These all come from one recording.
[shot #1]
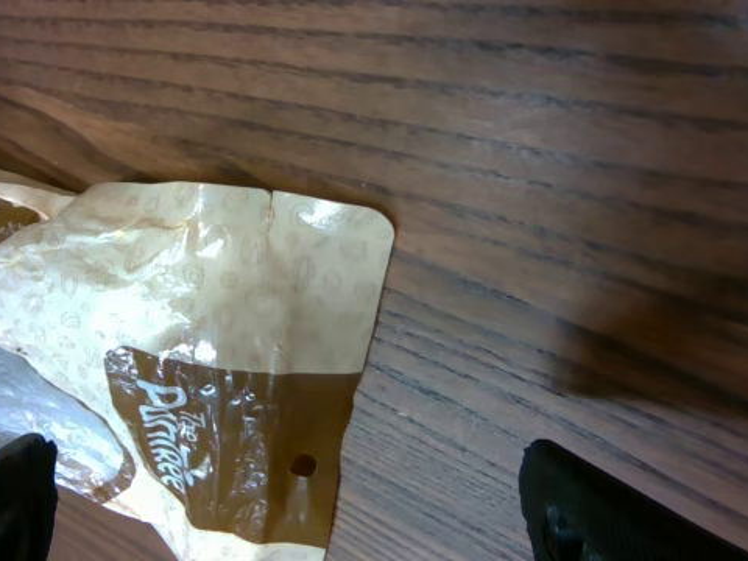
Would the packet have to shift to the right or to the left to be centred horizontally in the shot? right
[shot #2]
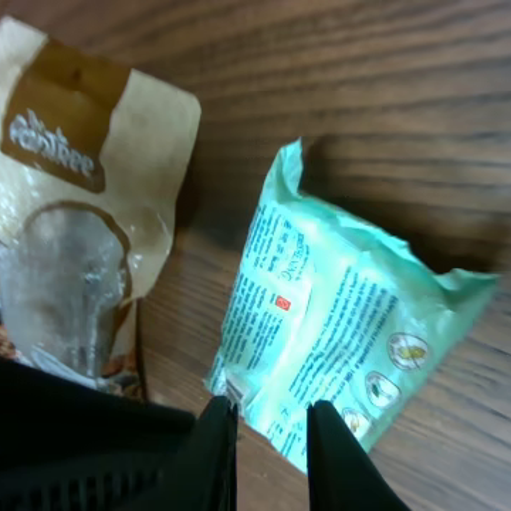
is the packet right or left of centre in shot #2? right
